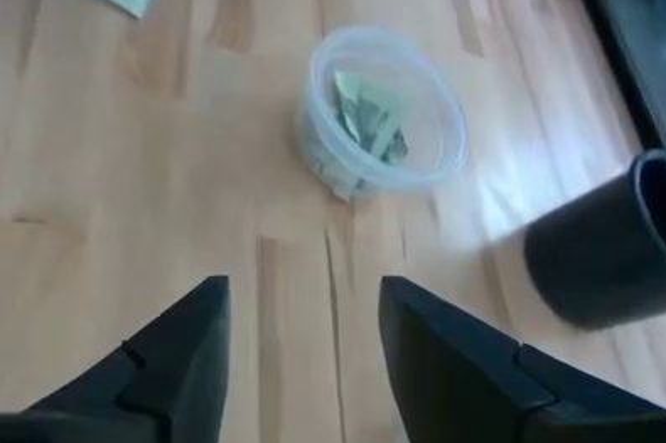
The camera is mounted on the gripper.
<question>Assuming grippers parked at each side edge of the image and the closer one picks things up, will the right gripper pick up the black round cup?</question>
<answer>yes</answer>
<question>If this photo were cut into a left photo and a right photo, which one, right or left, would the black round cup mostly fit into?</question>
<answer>right</answer>
